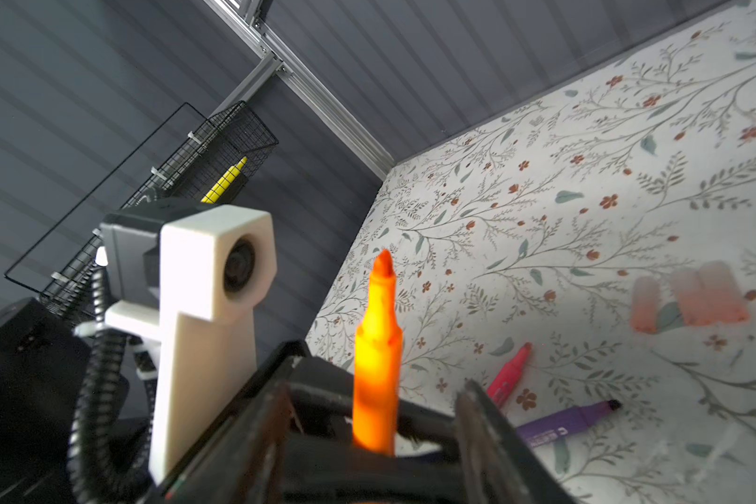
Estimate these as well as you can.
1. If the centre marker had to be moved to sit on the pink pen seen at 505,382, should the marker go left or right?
Right.
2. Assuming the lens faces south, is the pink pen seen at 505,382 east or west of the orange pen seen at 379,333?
West.
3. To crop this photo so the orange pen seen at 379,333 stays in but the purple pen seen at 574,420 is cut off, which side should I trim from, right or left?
Right.
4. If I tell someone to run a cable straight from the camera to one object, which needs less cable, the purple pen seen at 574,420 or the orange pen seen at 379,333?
The orange pen.
